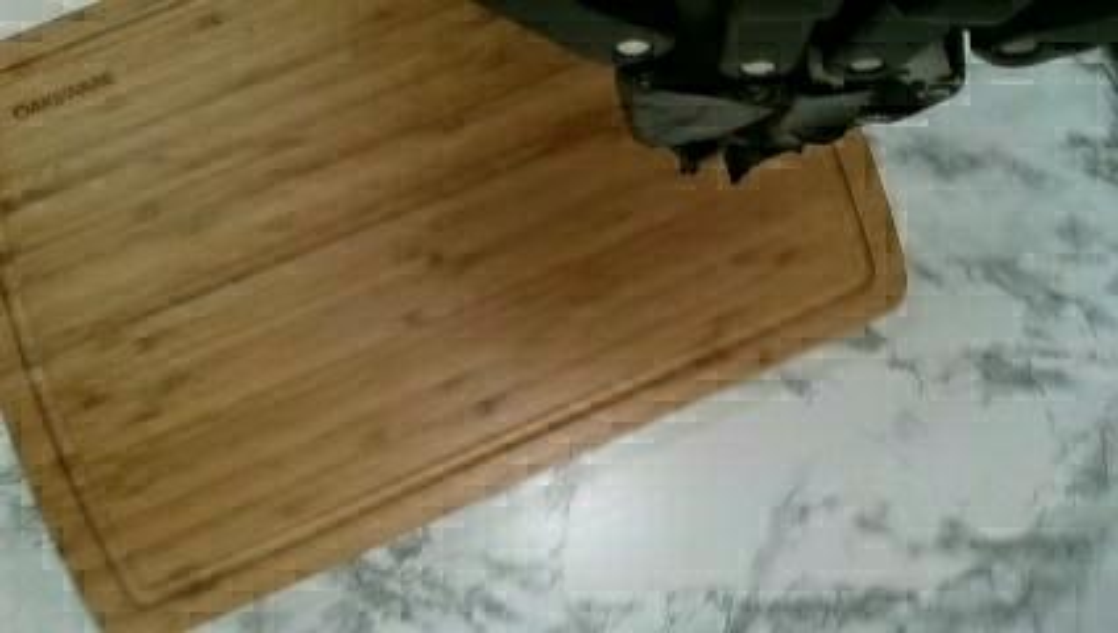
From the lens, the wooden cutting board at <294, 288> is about 15.0 inches away.
